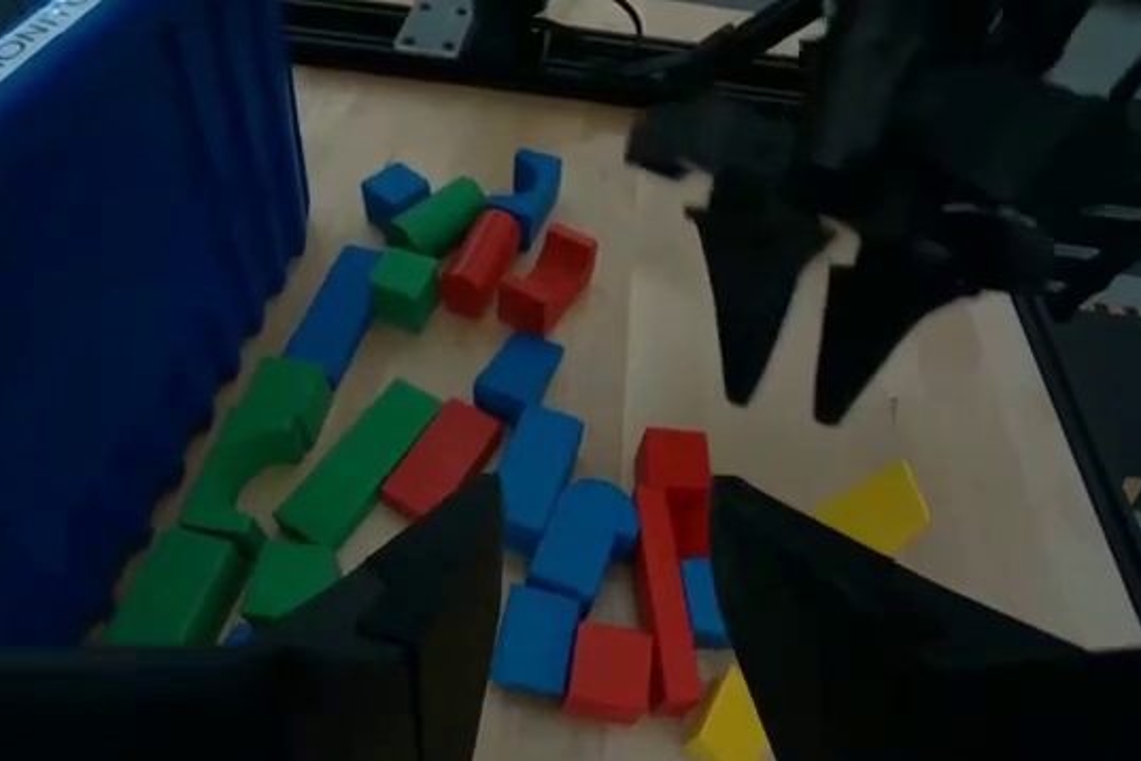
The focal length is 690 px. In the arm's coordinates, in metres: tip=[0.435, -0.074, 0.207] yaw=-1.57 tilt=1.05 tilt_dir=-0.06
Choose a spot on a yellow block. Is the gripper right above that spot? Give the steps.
Yellow block: pixel (736, 721)
Where the gripper would land: below the picture
Error right in the picture ≈ 0.079 m
Error up in the picture ≈ 0.016 m
Picture right, in the arm's axes = (cos(yaw), sin(yaw)) = (cos(-1.57), sin(-1.57)) = (0.001, -1.000)
Picture up, in the arm's axes = (-sin(yaw), cos(yaw)) = (1.000, 0.001)
Move = error right × picture right + error up × picture up = 0.079 × (0.001, -1.000) + 0.016 × (1.000, 0.001) = (0.016, -0.079) m
New position = tip + move = (0.435, -0.074) + (0.016, -0.079) = (0.451, -0.153) m
Distance to move = √(0.016² + (-0.079)²) = 0.081 m
Lined up (within 0.02 m)? 0.081 ≥ 0.02, so no
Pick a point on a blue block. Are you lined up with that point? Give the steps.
Blue block: pixel (532, 657)
Where the gripper would land: below the picture
Error right in the picture ≈ -0.001 m
Error up in the picture ≈ 0.036 m
Picture right, in the arm's axes = (cos(yaw), sin(yaw)) = (cos(-1.57), sin(-1.57)) = (0.001, -1.000)
Picture up, in the arm's axes = (-sin(yaw), cos(yaw)) = (1.000, 0.001)
Move = error right × picture right + error up × picture up = -0.001 × (0.001, -1.000) + 0.036 × (1.000, 0.001) = (0.036, 0.001) m
New position = tip + move = (0.435, -0.074) + (0.036, 0.001) = (0.471, -0.073) m
Distance to move = √(0.036² + 0.001²) = 0.036 m
Lined up (within 0.02 m)? 0.036 ≥ 0.02, so no
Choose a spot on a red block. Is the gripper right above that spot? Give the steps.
Red block: pixel (462, 436)
Where the gripper would land: below the picture
Error right in the picture ≈ -0.036 m
Error up in the picture ≈ 0.139 m
Picture right, in the arm's axes = (cos(yaw), sin(yaw)) = (cos(-1.57), sin(-1.57)) = (0.001, -1.000)
Picture up, in the arm's axes = (-sin(yaw), cos(yaw)) = (1.000, 0.001)
Move = error right × picture right + error up × picture up = -0.036 × (0.001, -1.000) + 0.139 × (1.000, 0.001) = (0.139, 0.036) m
New position = tip + move = (0.435, -0.074) + (0.139, 0.036) = (0.574, -0.038) m
Distance to move = √(0.139² + 0.036²) = 0.144 m
Lined up (within 0.02 m)? 0.144 ≥ 0.02, so no
